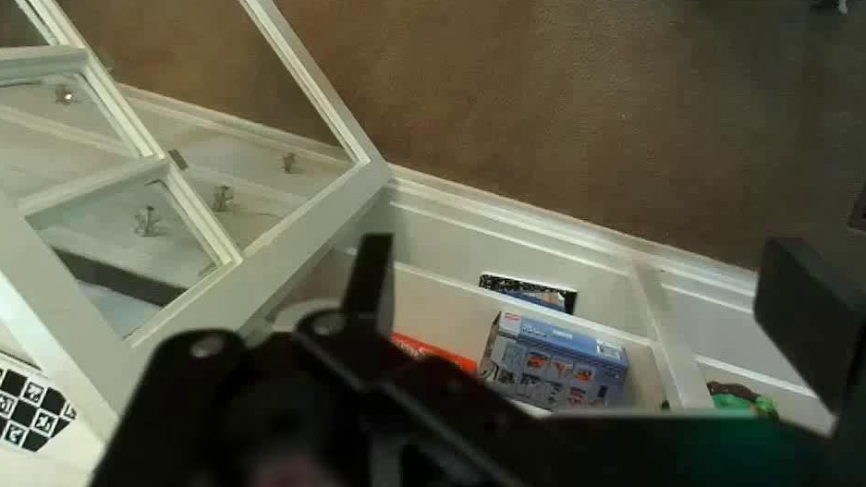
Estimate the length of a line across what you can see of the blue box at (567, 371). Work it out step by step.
True span ≈ 20.2 cm
Edge pixels: (486, 346), (622, 388)
Apparent span = √((622 − 486)² + (388 − 346)²) = 142 px
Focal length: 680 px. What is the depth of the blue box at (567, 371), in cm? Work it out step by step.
Depth = focal length × true span ÷ apparent span = 680 × 20.2 ÷ 142 = 96.7 cm
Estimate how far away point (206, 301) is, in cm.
63.6
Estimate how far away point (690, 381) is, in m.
0.871
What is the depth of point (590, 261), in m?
1.319
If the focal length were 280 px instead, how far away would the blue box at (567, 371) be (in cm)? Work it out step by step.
Depth = focal length × true span ÷ apparent span = 280 × 20.2 ÷ 142 = 39.8 cm
